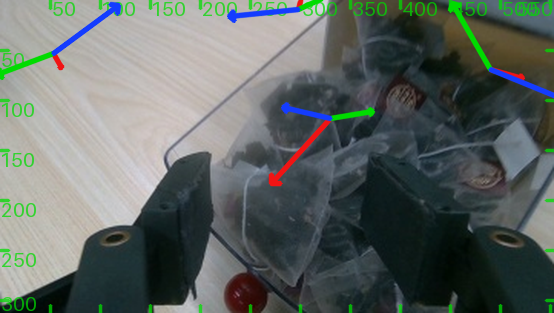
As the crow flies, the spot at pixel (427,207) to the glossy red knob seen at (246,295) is 83 mm.
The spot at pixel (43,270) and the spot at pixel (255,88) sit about 146 mm from each other.
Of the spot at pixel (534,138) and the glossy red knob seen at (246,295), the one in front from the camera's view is the glossy red knob seen at (246,295).
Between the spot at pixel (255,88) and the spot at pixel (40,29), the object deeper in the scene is the spot at pixel (40,29).
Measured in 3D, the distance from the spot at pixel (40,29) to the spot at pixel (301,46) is 310 mm.
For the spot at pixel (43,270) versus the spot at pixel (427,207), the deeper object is the spot at pixel (43,270).
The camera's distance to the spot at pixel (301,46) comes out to 176 mm.
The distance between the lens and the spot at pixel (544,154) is 160 mm.
